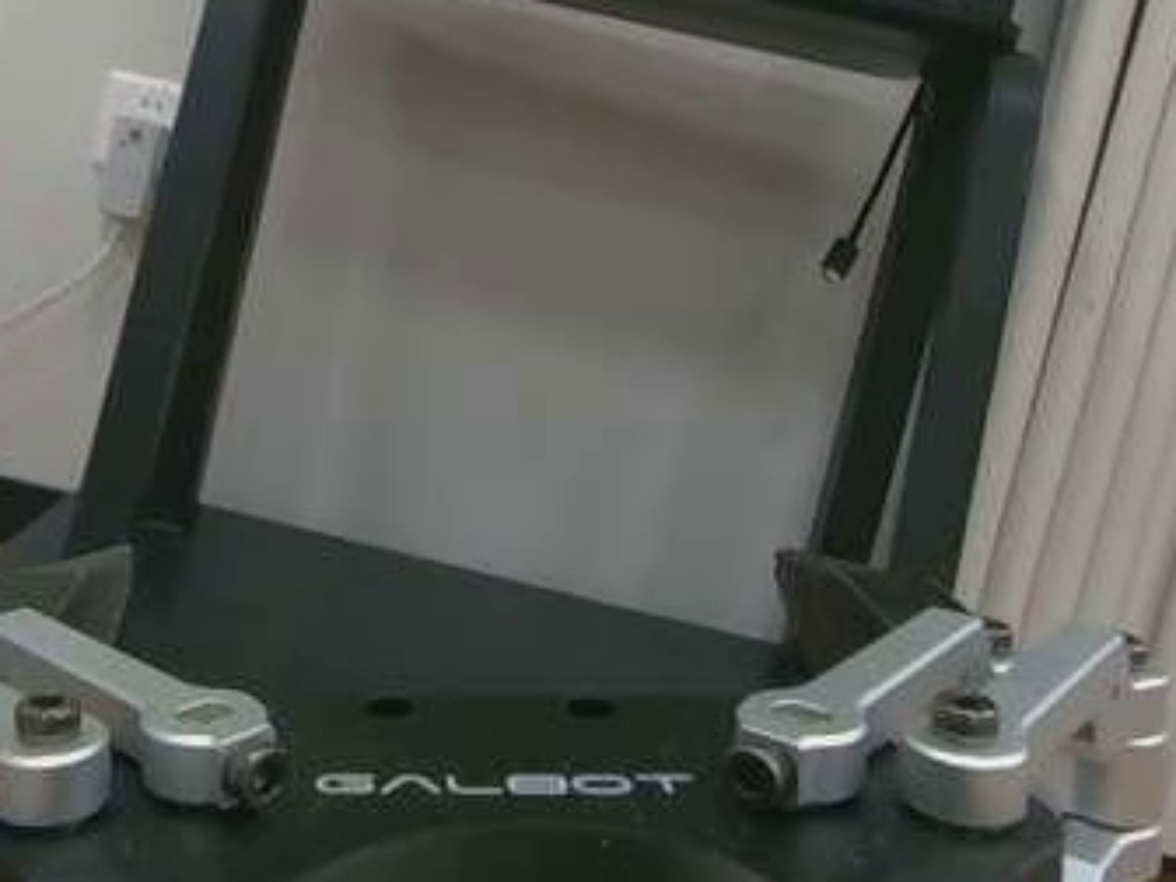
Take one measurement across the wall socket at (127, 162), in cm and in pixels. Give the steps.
Real size ~ 12.5 cm
Edge pixels: (116, 218), (145, 77)
Apparent size = sqrt((145 - 116)**2 + (218 - 77)**2) = 144 px
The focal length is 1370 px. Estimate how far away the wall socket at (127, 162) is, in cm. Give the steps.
Distance from the camera = focal length * real size / apparent size = 1370 * 12.5 / 144 = 118.9 cm
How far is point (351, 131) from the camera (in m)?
1.182
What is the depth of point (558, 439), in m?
1.197
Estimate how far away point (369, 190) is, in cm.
118.6
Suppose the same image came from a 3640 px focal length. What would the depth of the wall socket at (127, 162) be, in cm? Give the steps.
Distance from the camera = focal length * real size / apparent size = 3640 * 12.5 / 144 = 316.0 cm
